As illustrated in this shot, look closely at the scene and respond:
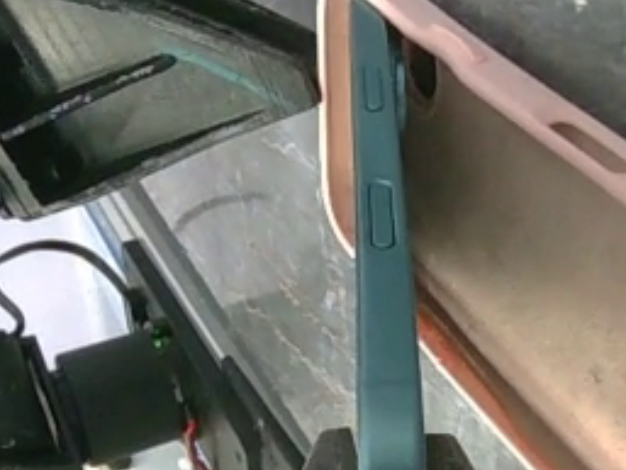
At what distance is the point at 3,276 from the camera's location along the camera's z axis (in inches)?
32.05

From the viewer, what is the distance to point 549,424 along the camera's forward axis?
0.658 ft

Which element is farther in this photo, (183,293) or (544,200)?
(183,293)

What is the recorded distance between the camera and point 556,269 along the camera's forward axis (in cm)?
18.8

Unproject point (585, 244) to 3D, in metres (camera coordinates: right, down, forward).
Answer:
(0.052, 0.002, 0.177)

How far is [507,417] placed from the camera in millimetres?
205

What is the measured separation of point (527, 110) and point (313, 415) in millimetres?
219

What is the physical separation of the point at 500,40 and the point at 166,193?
31.9 centimetres

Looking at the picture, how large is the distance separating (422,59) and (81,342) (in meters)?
0.715

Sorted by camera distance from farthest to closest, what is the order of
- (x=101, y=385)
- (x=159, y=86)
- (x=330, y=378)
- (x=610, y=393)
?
1. (x=101, y=385)
2. (x=330, y=378)
3. (x=159, y=86)
4. (x=610, y=393)

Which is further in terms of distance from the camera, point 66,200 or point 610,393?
point 66,200

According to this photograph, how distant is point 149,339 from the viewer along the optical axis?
50.9 cm

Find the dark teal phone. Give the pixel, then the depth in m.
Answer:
(386, 269), 0.128 m

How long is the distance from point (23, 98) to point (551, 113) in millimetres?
150

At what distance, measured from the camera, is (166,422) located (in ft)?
1.629

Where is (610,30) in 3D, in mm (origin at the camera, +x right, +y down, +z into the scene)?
(50, -34, 158)

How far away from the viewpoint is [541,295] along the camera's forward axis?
0.641 feet

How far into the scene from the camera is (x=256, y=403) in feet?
1.433
